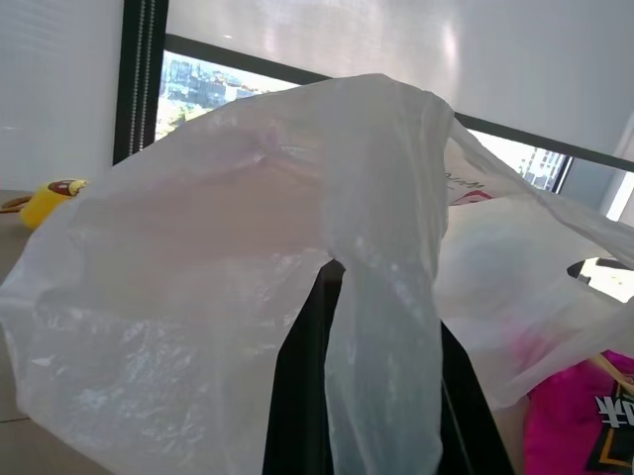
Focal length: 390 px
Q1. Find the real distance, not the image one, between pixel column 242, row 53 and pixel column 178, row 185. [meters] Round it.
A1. Around 0.70 meters, point to point.

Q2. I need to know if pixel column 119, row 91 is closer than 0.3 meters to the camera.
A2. nope

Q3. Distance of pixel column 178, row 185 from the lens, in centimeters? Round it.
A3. I'd estimate 13 centimeters.

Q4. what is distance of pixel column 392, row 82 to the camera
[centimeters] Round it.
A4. Estimated at 12 centimeters.

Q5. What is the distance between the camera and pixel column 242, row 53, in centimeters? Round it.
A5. About 74 centimeters from the camera.

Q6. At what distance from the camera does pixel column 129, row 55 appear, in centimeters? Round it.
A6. It's 66 centimeters away.

